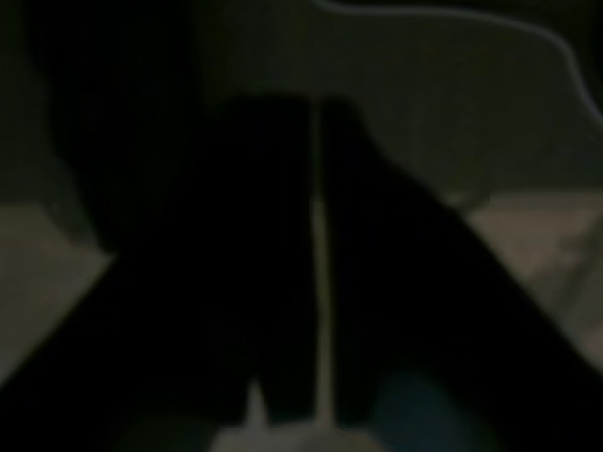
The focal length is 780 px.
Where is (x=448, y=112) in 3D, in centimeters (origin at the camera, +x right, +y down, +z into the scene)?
(12.1, -9.3, 63.2)

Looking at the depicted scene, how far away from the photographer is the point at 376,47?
23.29 inches

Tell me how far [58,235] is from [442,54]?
1.174 ft

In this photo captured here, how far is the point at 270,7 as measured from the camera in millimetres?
567

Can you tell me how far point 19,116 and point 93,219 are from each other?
0.337 ft

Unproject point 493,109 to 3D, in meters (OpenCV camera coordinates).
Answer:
(0.158, -0.096, 0.633)

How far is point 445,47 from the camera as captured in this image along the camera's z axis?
0.594 m

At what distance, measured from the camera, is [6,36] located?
1.846 ft

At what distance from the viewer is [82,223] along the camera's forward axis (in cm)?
66.7

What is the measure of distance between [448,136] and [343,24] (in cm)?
13.7

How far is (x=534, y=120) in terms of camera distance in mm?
640

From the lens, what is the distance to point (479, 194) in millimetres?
686

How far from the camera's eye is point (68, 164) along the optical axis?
61.3cm

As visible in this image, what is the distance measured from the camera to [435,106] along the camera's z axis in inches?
24.72

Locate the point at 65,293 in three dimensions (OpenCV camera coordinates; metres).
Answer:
(-0.215, 0.061, 0.713)

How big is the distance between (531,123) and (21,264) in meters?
0.459

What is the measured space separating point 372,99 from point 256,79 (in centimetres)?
9.4
